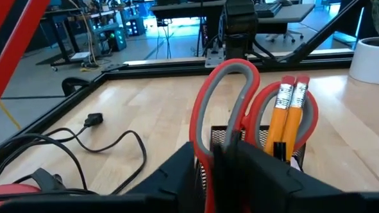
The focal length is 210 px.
Distance of the spot at pixel (x=11, y=170) relative to the black pen at pixel (x=279, y=150)? [inches] Answer in a sentence.
Answer:
Measured in 3D, the distance from the black pen at pixel (x=279, y=150) to the spot at pixel (x=11, y=170) is 14.4in.
Distance of the spot at pixel (x=12, y=30) relative to the spot at pixel (x=47, y=86)? [inches] Answer in a sentence.
Answer:
Measured in 3D, the distance from the spot at pixel (x=47, y=86) to the spot at pixel (x=12, y=30) is 132.7in.
Distance of the spot at pixel (x=221, y=38) relative to the spot at pixel (x=31, y=80)? [inches] Answer in a sentence.
Answer:
Measured in 3D, the distance from the spot at pixel (x=31, y=80) to the spot at pixel (x=221, y=38) is 148.4in.
Distance of the spot at pixel (x=311, y=63) relative to the spot at pixel (x=335, y=180)? [inches] Answer in a sentence.
Answer:
Measured in 3D, the distance from the spot at pixel (x=335, y=180) to the spot at pixel (x=311, y=63) is 14.1in.
Could you estimate how far the black pen at pixel (x=279, y=150) is from the camera? [inches] Answer in a sentence.
Answer:
In camera coordinates, the black pen at pixel (x=279, y=150) has a depth of 3.9in.
Depth reading at the spot at pixel (x=335, y=180)? [inches] Answer in a sentence.
Answer:
The estimated depth of the spot at pixel (x=335, y=180) from the camera is 8.8in.
